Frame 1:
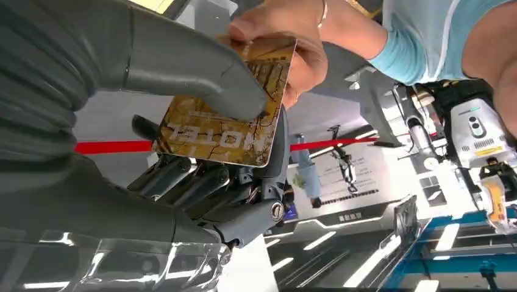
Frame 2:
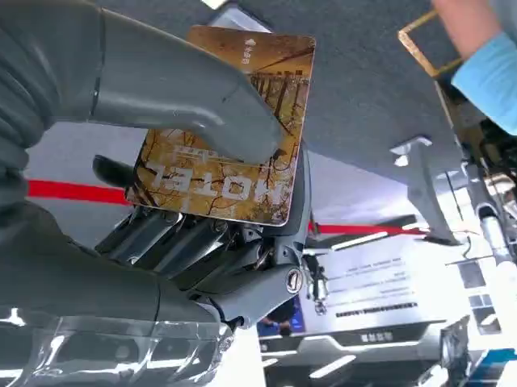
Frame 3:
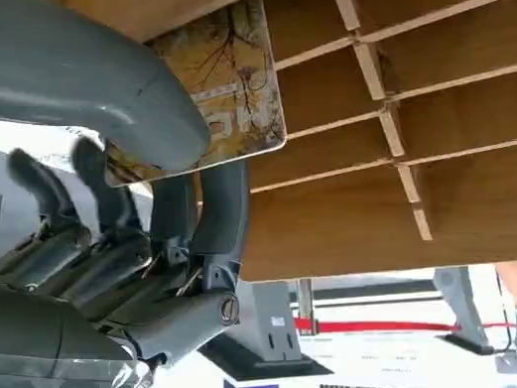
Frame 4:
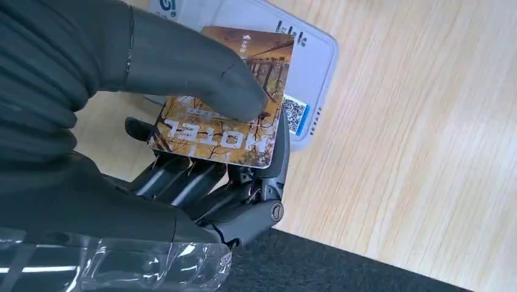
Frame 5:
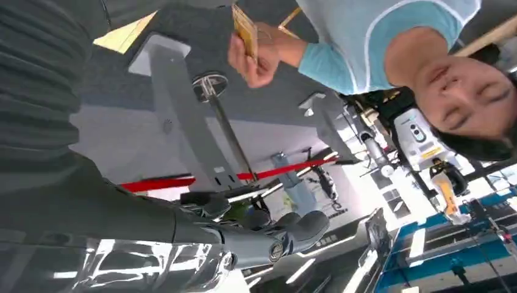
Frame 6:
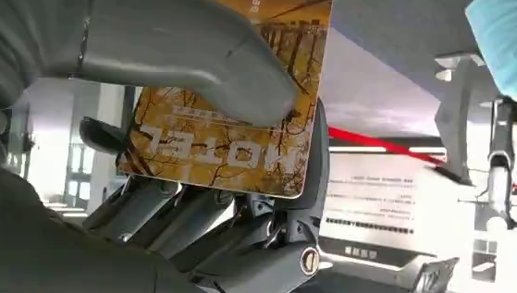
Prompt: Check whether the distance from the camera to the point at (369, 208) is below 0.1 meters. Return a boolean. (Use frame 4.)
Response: False

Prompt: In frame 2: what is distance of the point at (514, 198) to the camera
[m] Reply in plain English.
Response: The depth of the point at (514, 198) is 1.66 meters.

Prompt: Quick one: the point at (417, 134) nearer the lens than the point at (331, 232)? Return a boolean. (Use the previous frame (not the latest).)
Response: True

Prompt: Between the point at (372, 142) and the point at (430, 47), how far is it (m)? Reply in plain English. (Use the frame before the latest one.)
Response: A straight line from the point at (430, 47) to the point at (372, 142) would be 1.32 meters long.

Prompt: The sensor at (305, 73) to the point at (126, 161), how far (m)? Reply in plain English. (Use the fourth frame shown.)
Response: The sensor at (305, 73) and the point at (126, 161) are 0.14 meters apart.

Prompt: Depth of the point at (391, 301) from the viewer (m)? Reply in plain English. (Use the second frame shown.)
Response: The estimated depth of the point at (391, 301) from the camera is 6.59 meters.

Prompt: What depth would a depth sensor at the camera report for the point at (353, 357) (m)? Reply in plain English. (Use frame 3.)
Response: Looking through the camera, the point at (353, 357) is about 7.16 meters away.

